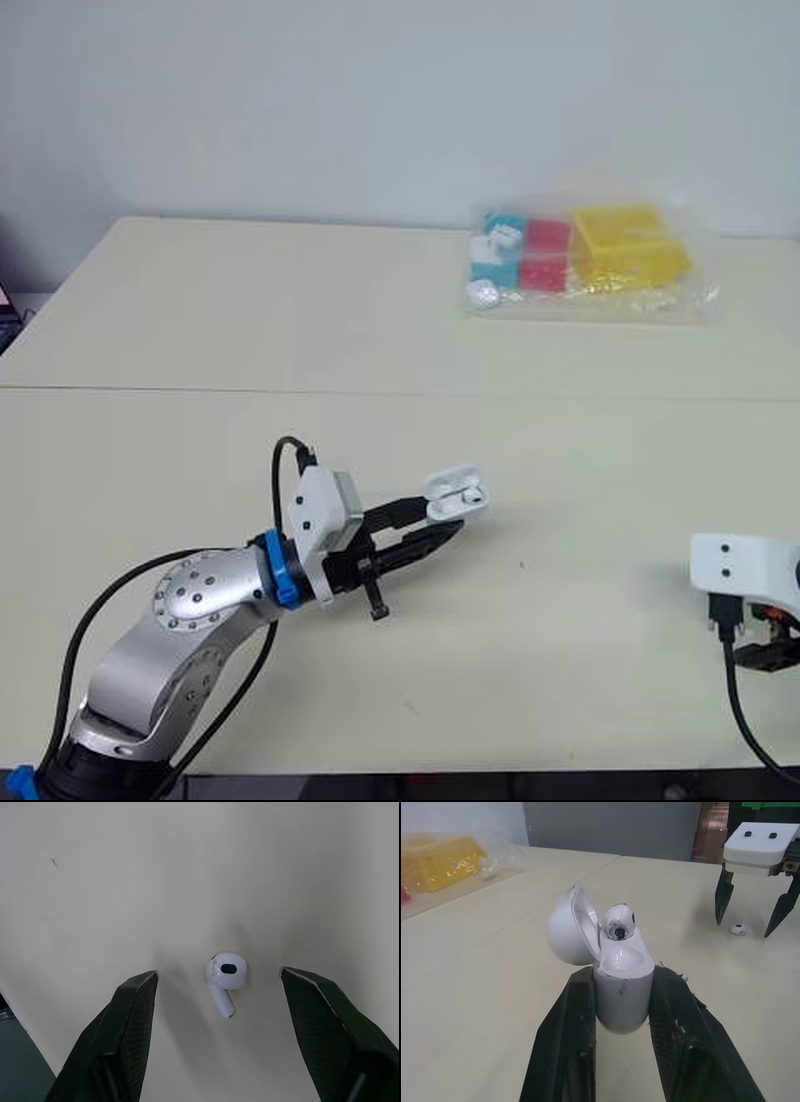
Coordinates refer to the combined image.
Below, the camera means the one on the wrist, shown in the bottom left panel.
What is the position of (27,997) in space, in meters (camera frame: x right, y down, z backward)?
(-0.081, 0.021, -0.113)

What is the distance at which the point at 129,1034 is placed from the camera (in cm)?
6.6

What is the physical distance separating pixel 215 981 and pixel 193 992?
12mm

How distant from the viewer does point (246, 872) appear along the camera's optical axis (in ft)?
0.310

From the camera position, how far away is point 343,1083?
63mm

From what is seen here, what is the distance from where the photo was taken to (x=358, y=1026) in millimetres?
61

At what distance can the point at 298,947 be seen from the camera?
0.332 feet

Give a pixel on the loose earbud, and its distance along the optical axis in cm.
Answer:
(226, 973), 10.1 cm

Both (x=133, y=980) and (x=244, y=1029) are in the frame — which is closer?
(x=133, y=980)

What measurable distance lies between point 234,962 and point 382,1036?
54mm

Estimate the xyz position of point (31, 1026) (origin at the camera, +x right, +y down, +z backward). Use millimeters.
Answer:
(-82, 35, -118)

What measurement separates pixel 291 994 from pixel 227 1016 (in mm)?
31

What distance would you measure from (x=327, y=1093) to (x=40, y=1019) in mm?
123

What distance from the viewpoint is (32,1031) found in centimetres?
11.9

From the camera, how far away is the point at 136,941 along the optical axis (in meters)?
0.103

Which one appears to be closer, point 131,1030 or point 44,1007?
point 131,1030

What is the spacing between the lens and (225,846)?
92 millimetres
